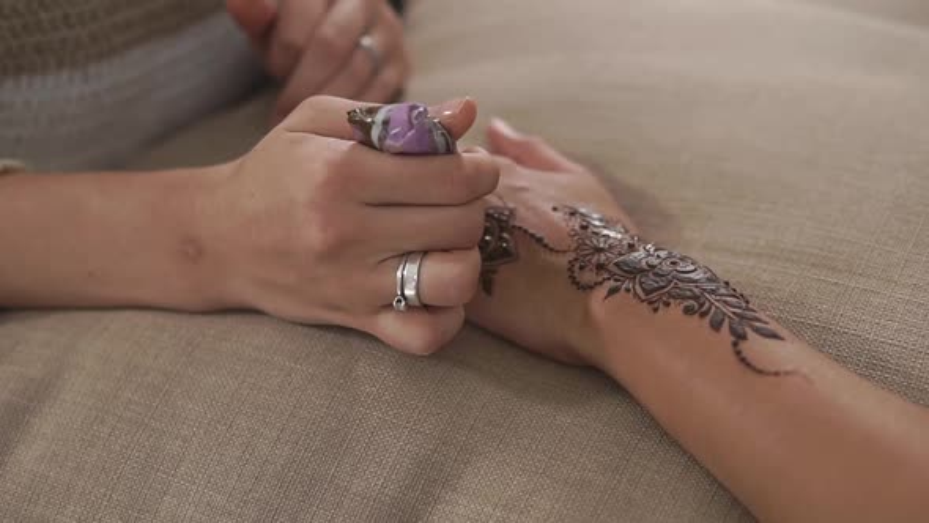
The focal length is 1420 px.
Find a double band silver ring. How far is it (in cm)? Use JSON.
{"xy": [408, 282], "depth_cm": 48.0}
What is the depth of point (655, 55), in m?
0.66
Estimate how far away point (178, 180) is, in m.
0.54
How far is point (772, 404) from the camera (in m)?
0.45
